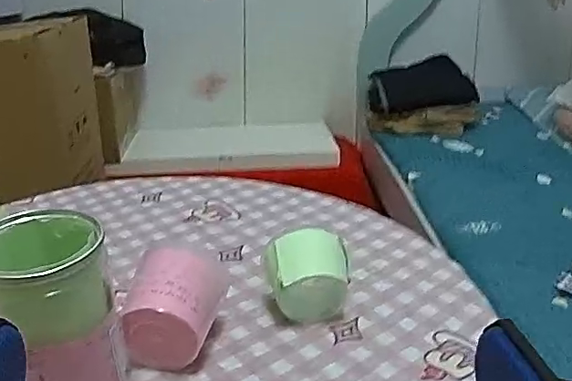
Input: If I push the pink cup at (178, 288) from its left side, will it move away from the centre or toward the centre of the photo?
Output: toward the centre
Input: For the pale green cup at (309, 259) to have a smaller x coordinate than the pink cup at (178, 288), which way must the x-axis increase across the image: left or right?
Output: left
